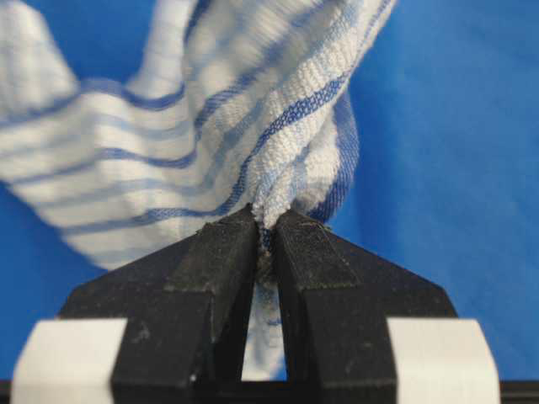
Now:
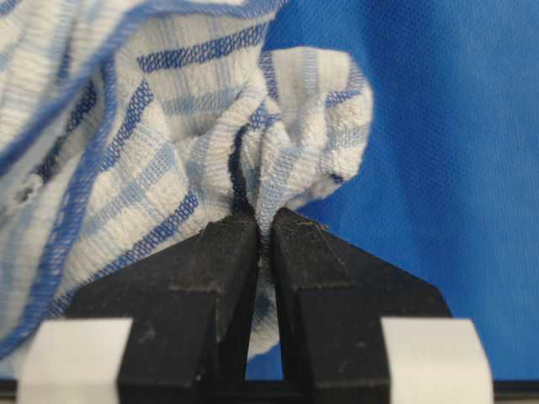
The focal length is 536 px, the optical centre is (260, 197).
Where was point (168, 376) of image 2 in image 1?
on the gripper
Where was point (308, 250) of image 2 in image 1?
on the gripper
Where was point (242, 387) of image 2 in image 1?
on the gripper
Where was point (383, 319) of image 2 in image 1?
on the gripper
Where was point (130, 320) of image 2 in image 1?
on the gripper
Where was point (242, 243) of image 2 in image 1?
on the gripper
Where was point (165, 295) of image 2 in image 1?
on the gripper
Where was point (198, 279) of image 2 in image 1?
on the gripper
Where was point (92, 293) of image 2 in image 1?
on the gripper
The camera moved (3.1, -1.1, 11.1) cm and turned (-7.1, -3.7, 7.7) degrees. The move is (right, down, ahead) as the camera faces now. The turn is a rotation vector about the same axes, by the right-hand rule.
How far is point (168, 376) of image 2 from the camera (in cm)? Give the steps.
Same point in image 1: it moves with the camera, so can't triangulate
Depth ≈ 7.2 cm
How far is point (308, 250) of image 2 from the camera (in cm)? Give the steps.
Same point in image 1: it moves with the camera, so can't triangulate
Depth ≈ 11.4 cm
